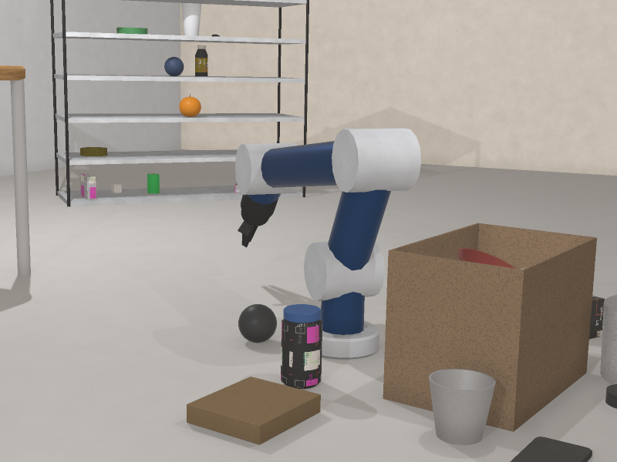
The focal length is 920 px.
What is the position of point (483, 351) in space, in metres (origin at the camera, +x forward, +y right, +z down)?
(1.228, 0.235, 0.162)

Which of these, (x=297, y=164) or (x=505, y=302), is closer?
(x=505, y=302)

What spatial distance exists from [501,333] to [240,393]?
364 mm

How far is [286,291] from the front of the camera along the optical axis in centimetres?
194.8

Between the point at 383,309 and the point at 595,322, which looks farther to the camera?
the point at 383,309

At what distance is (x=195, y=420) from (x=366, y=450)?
0.234m

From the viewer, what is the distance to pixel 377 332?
1545mm

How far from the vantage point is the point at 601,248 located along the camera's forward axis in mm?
2489

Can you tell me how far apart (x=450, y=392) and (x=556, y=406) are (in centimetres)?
24.5

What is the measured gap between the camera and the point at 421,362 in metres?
1.286

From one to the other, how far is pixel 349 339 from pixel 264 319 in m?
0.156

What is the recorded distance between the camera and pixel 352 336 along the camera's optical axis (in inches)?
59.67

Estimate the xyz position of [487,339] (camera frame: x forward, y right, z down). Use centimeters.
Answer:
(122.3, 23.8, 14.5)

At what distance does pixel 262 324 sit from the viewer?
1.552 meters

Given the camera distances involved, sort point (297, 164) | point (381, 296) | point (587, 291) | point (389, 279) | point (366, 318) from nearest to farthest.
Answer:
point (389, 279) < point (587, 291) < point (297, 164) < point (366, 318) < point (381, 296)

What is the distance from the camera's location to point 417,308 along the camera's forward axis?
50.28 inches

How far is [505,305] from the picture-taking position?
1201 mm

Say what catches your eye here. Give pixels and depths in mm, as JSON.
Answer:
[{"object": "box", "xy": [254, 410], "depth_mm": 1206}, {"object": "cup", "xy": [460, 406], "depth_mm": 1155}, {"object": "jar", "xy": [301, 346], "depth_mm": 1346}, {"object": "ball", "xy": [257, 323], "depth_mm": 1551}]
